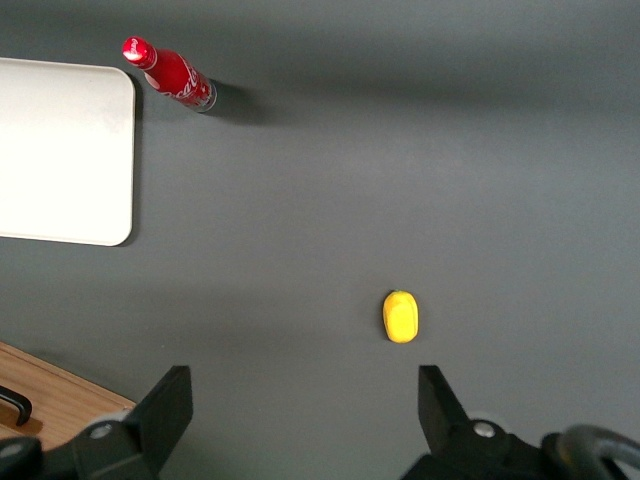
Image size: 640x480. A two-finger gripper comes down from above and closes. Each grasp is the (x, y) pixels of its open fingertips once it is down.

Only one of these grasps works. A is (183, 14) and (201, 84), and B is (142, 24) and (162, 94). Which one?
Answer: B

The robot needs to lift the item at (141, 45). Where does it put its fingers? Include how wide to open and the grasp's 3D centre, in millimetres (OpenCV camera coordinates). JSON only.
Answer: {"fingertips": [[144, 84], [169, 46]], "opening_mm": 50, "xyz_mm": [-186, -193, 422]}

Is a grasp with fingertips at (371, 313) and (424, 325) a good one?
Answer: Yes

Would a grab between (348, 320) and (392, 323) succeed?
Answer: No

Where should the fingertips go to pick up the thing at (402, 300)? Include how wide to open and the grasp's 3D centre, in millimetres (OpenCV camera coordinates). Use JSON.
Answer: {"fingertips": [[376, 314], [421, 313]], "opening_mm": 69, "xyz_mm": [114, 113, 593]}

